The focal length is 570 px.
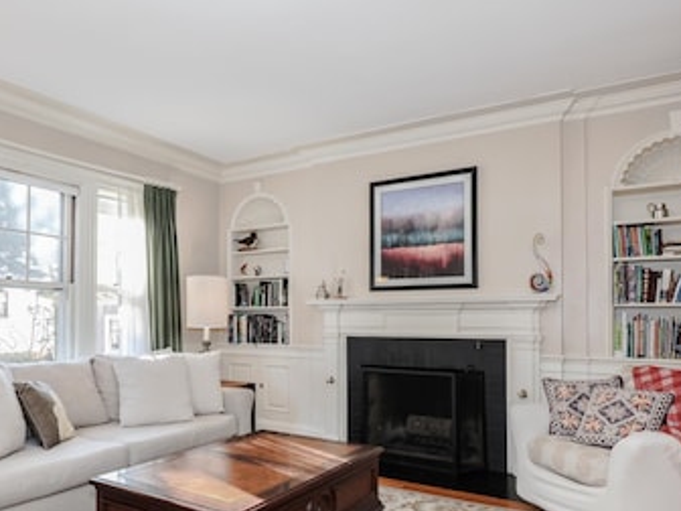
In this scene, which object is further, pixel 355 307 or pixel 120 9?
pixel 355 307

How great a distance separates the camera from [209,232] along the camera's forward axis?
542 cm

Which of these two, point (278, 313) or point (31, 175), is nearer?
point (31, 175)

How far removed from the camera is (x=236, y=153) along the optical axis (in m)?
5.16

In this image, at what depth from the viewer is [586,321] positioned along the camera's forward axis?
407 cm

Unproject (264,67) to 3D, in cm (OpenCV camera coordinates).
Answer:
(-48, -111, 349)

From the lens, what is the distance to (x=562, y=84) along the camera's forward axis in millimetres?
3970

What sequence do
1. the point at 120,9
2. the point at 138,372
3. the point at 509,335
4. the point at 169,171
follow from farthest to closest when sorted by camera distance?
the point at 169,171 > the point at 509,335 > the point at 138,372 > the point at 120,9

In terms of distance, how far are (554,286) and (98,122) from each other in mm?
3507

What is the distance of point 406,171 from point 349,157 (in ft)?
1.69

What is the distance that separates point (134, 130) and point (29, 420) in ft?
8.29

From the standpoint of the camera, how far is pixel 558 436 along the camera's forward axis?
11.0 feet

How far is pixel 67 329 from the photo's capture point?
3971 millimetres

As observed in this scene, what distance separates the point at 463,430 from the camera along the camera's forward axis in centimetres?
421

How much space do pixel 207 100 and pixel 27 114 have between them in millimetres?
1253

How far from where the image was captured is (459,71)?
372 centimetres

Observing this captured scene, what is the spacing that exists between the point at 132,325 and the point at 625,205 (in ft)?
12.2

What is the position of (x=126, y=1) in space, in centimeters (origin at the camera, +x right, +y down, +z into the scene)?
(-103, -120, 270)

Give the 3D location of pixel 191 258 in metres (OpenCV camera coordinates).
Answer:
(-1.41, 0.03, 5.16)

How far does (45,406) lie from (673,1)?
370 cm

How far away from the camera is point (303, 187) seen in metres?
5.18

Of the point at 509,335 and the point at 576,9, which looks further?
the point at 509,335

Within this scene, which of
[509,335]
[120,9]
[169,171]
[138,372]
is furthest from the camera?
[169,171]
